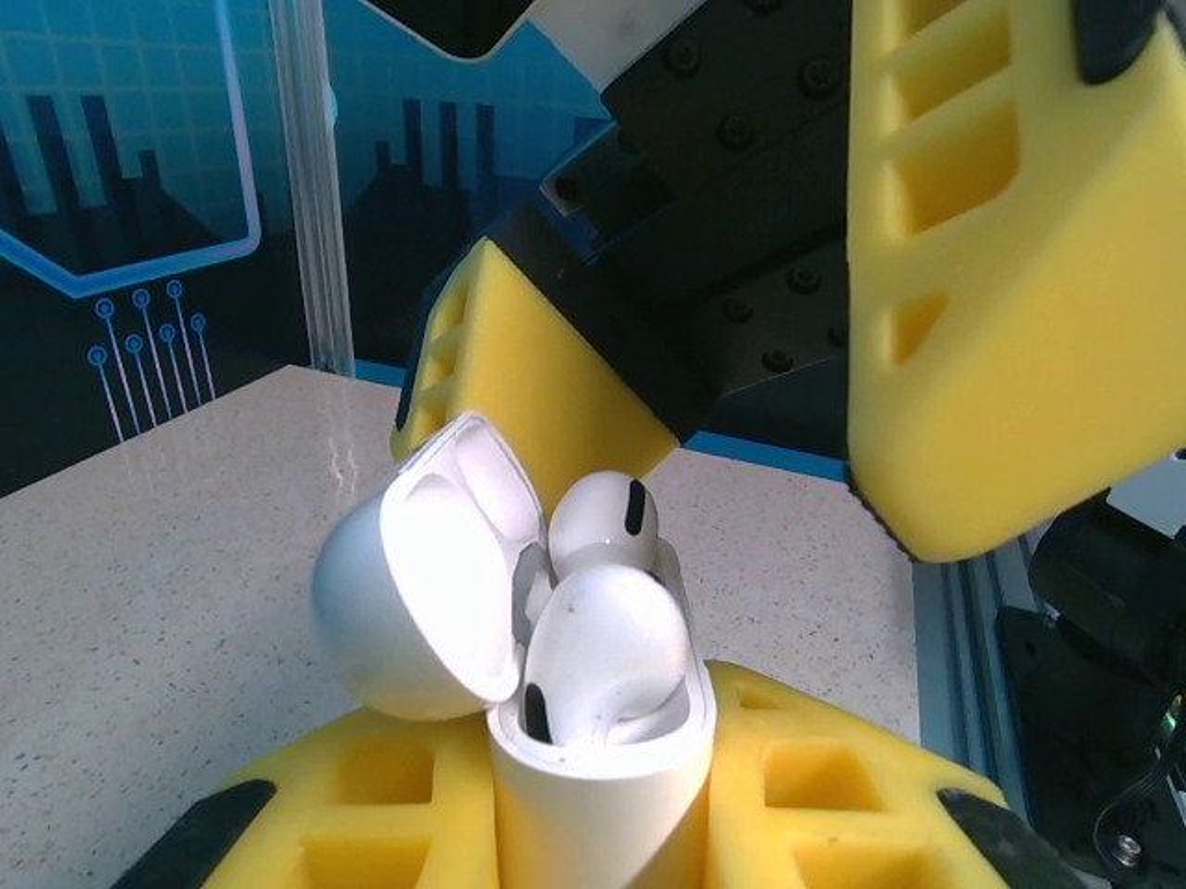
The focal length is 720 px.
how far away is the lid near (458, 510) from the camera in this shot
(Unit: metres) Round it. About 0.07 m from the camera.
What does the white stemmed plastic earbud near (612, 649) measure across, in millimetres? Best guess: 14 mm.
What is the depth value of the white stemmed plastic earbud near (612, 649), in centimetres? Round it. About 6 cm from the camera.
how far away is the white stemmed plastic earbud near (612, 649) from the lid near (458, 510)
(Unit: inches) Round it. Approximately 1 in.
